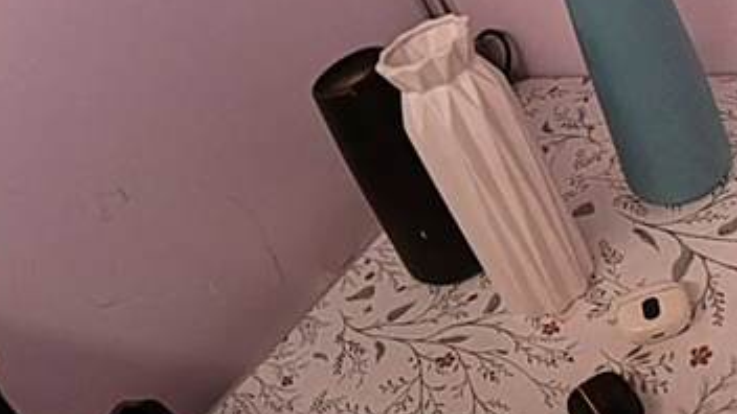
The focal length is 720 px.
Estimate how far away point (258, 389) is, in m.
0.652
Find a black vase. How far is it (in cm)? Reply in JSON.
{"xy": [359, 105], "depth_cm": 55.7}
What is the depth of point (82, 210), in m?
0.658
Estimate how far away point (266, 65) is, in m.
0.764
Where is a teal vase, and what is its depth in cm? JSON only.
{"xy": [648, 74], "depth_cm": 48.4}
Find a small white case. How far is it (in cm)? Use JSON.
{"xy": [652, 314], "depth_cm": 44.7}
